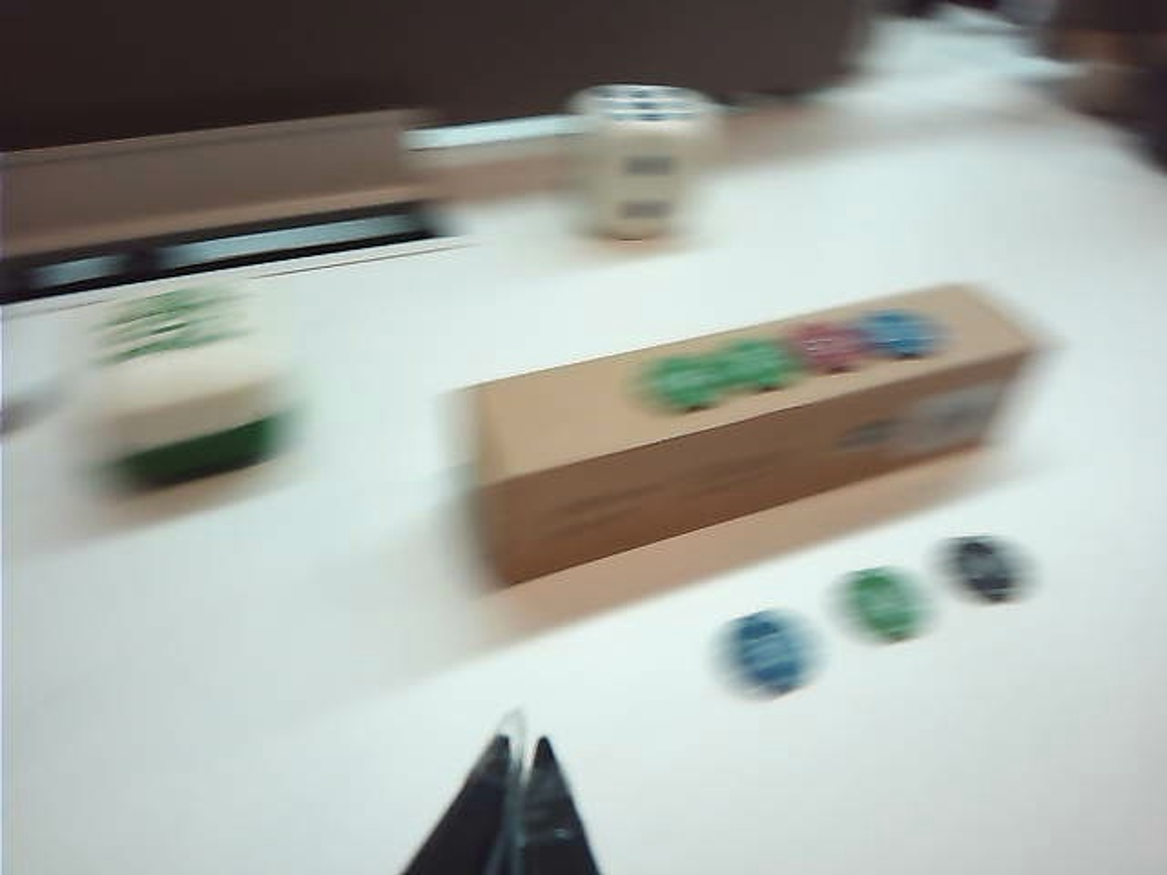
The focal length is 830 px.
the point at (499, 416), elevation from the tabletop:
2.6 in
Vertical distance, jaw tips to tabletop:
8.5 in
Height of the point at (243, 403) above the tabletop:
1.7 in
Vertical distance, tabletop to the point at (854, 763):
0.0 in
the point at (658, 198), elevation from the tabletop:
1.2 in
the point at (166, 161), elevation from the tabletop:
1.5 in
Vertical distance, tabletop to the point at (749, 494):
0.7 in
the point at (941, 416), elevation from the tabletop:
1.4 in
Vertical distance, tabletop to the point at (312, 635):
0.0 in
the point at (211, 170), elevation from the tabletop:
1.1 in
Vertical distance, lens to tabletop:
12.2 in
